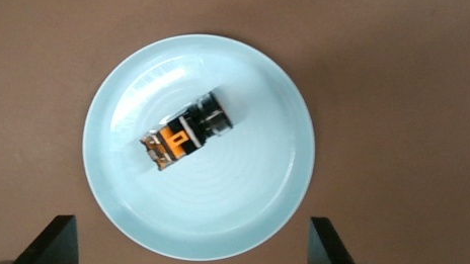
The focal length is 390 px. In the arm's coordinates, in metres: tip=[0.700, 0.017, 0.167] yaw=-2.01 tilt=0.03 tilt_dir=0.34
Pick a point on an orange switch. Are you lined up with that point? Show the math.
Orange switch: pixel (187, 132)
Going straight down, the gripper lands at: (210, 152)
Gap right in the picture ≈ -0.015 m
Gap up in the picture ≈ 0.023 m
Picture right, in the arm's axes = (cos(yaw), sin(yaw)) = (cos(-2.01), sin(-2.01)) = (-0.425, -0.905)
Picture up, in the arm's axes = (-sin(yaw), cos(yaw)) = (0.905, -0.425)
Move = gap right × picture right + gap up × picture up = -0.015 × (-0.425, -0.905) + 0.023 × (0.905, -0.425) = (0.027, 0.004) m
New position = tip + move = (0.700, 0.017) + (0.027, 0.004) = (0.727, 0.021) m
Length of the move = √(0.027² + 0.004²) = 0.027 m
Lined up (within 0.02 m)? 0.027 ≥ 0.02, so no
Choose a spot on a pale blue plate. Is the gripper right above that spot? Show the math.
Pale blue plate: pixel (265, 188)
Going straight down, the gripper lands at: (210, 152)
Gap right in the picture ≈ 0.045 m
Gap up in the picture ≈ -0.032 m
Picture right, in the arm's axes = (cos(yaw), sin(yaw)) = (cos(-2.01), sin(-2.01)) = (-0.425, -0.905)
Picture up, in the arm's axes = (-sin(yaw), cos(yaw)) = (0.905, -0.425)
Move = gap right × picture right + gap up × picture up = 0.045 × (-0.425, -0.905) + (-0.032) × (0.905, -0.425) = (-0.048, -0.027) m
New position = tip + move = (0.700, 0.017) + (-0.048, -0.027) = (0.652, -0.010) m
Length of the move = √((-0.048)² + (-0.027)²) = 0.055 m
Lined up (within 0.02 m)? 0.055 ≥ 0.02, so no
